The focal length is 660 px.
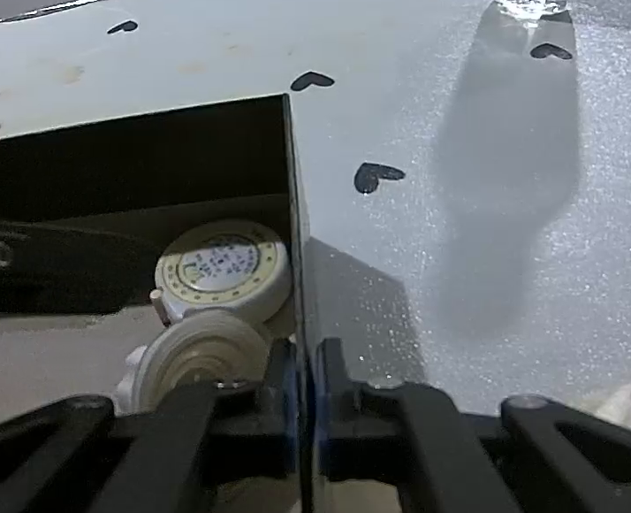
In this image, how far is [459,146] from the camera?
12.75 inches

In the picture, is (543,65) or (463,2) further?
(463,2)

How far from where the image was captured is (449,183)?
0.302 meters

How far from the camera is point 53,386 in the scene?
23.2 centimetres

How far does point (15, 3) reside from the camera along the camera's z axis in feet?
4.057

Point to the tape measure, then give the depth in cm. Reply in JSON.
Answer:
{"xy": [222, 268], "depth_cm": 24.6}

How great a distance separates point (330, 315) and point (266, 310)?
1.01 inches

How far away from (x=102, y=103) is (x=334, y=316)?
254mm

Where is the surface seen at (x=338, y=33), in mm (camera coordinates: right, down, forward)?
(16, -159, 451)

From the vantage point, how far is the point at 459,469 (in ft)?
0.228

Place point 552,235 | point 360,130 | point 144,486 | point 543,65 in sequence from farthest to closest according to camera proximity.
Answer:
point 543,65, point 360,130, point 552,235, point 144,486

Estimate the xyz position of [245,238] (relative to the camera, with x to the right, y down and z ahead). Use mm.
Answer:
(-28, -7, 258)

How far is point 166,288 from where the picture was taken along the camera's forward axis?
0.243m

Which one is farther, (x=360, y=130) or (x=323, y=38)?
(x=323, y=38)

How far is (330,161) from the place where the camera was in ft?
1.071

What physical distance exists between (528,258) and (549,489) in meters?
0.198

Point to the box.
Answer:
(286, 197)

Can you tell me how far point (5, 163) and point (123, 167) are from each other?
2.04 inches

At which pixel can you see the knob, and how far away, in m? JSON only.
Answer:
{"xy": [200, 356], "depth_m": 0.163}

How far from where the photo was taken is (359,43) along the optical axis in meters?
0.433
